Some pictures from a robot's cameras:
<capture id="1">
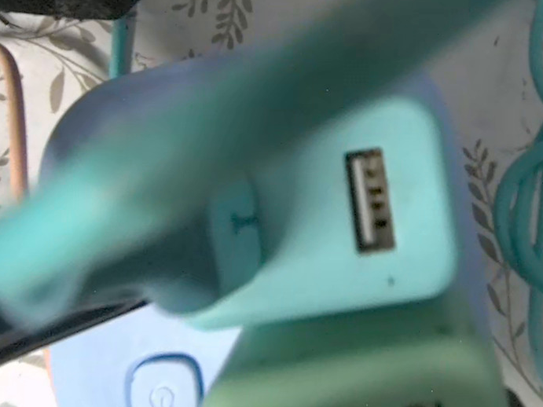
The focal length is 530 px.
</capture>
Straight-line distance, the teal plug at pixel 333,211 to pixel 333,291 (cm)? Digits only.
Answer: 1.0
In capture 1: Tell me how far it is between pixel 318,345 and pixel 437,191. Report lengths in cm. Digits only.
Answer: 2.5
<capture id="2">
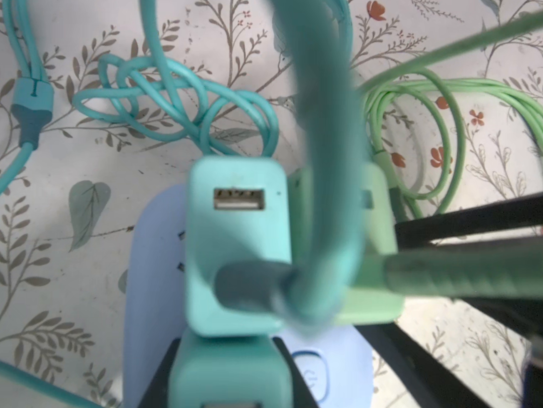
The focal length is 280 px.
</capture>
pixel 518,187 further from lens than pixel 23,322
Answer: Yep
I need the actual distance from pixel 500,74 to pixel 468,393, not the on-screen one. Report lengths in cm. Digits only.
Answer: 22.6
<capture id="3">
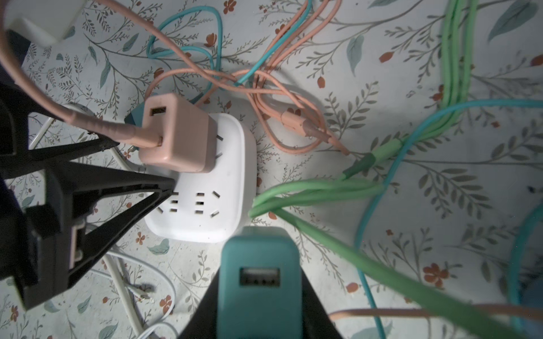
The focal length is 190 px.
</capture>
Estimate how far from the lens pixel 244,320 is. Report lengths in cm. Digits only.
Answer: 6.2
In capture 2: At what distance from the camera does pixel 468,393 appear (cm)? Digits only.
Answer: 9.0
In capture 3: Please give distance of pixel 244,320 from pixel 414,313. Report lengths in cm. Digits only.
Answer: 12.7
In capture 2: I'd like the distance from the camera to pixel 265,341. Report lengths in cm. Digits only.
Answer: 7.4
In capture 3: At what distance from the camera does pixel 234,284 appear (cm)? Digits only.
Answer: 6.3
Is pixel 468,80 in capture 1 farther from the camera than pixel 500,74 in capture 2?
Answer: Nope
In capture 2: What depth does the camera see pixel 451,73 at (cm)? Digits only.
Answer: 21.7
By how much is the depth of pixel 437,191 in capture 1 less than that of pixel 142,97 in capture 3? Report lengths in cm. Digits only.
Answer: 16.3
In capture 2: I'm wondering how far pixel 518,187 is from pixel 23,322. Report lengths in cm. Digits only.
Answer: 29.3
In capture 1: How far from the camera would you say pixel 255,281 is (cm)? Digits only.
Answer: 7.4
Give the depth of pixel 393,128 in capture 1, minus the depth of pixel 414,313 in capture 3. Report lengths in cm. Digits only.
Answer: -5.4
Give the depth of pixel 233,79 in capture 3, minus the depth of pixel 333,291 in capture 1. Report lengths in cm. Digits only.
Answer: 9.0
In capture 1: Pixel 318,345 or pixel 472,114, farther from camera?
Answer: pixel 472,114
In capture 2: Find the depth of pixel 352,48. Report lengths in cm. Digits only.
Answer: 19.3
